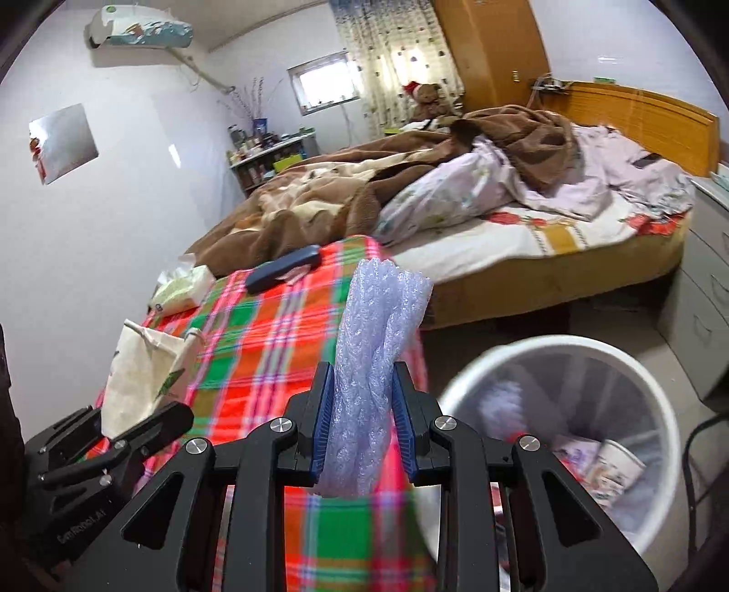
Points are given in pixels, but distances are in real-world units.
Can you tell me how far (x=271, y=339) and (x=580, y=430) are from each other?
1.368 feet

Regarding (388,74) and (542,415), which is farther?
(388,74)

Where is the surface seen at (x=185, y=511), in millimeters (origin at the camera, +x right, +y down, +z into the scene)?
(-38, 46, 40)

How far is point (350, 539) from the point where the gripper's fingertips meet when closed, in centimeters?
13.8

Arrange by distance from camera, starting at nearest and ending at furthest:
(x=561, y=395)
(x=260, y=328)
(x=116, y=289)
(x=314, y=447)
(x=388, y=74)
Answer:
(x=314, y=447) → (x=561, y=395) → (x=260, y=328) → (x=116, y=289) → (x=388, y=74)

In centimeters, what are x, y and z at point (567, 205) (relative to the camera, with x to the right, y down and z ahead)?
(58.7, -27.1, 58.6)

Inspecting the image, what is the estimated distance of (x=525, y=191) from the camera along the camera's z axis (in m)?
0.67

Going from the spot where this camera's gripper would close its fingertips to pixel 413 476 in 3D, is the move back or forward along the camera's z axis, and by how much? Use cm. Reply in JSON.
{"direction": "back", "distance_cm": 6.4}

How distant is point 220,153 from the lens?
1957 millimetres

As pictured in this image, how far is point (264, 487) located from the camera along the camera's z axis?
0.172 ft

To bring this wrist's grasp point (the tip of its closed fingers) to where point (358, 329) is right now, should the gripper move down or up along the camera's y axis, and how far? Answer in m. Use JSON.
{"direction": "up", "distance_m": 0.025}

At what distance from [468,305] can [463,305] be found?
0.040 feet

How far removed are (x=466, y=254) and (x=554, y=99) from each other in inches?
67.06

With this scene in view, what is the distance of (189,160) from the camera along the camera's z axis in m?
1.59

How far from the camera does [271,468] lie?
59 mm

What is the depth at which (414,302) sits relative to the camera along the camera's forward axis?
0.407 feet

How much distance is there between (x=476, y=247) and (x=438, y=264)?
100 mm

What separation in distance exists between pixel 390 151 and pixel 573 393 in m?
1.38

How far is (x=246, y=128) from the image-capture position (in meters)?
2.20

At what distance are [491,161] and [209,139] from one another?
2189 mm

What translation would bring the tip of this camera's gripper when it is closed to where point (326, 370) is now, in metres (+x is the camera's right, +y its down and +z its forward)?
(-0.013, -0.010, -0.020)

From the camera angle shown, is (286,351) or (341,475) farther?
(286,351)

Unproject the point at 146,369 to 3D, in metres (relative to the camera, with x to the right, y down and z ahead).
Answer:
(-0.132, 0.042, 0.136)

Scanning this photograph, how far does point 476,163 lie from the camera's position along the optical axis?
25.70 inches

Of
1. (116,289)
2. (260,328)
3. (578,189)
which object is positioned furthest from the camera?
(116,289)

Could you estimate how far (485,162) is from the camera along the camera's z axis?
2.173 ft
